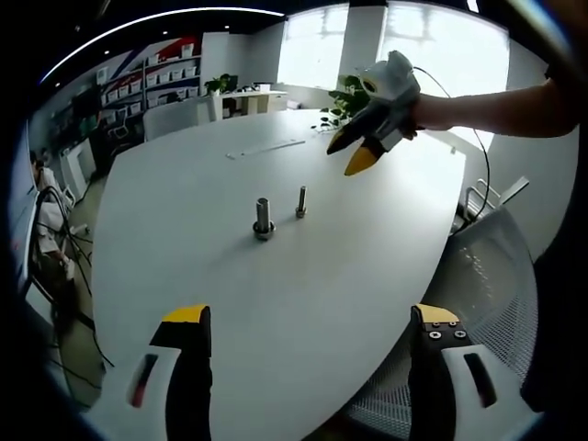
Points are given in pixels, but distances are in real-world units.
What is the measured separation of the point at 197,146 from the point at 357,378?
797mm

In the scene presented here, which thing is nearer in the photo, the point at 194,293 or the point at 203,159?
the point at 194,293

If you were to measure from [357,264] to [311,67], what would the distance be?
12.926 feet

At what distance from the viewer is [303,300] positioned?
240 millimetres

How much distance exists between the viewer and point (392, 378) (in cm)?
16.2

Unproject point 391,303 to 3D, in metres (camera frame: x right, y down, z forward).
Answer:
(0.126, 0.114, 0.244)

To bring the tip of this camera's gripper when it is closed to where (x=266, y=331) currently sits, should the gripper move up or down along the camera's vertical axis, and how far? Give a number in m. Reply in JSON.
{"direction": "down", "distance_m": 0.068}

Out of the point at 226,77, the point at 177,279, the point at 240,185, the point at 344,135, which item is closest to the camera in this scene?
the point at 177,279

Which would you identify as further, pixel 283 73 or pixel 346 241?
pixel 283 73

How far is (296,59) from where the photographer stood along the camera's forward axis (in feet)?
9.417

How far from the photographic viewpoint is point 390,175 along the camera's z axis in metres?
0.568

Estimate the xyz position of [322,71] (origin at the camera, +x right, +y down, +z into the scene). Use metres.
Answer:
(0.334, -2.781, 2.697)

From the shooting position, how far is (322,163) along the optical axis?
55.9 cm

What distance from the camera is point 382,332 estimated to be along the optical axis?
0.211 m

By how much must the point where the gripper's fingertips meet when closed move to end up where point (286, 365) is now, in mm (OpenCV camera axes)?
(-24, 97, 59)

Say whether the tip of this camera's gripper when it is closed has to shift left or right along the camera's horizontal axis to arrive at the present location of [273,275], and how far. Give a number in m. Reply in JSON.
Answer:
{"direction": "left", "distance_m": 0.047}

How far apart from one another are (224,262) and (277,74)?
4.623m

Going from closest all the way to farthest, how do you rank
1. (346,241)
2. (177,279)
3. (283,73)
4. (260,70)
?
(177,279), (346,241), (283,73), (260,70)

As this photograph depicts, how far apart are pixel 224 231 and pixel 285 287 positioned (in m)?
0.146

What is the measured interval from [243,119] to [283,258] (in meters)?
0.987

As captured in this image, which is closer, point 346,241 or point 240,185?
point 346,241

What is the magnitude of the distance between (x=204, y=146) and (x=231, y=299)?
610 millimetres

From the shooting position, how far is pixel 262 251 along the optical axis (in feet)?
0.963

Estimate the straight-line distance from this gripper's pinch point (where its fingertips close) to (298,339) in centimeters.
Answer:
11.4

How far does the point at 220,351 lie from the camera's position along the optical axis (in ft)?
0.570

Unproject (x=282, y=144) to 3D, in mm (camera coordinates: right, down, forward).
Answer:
(-79, -288, 653)

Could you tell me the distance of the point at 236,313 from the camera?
21.4 centimetres
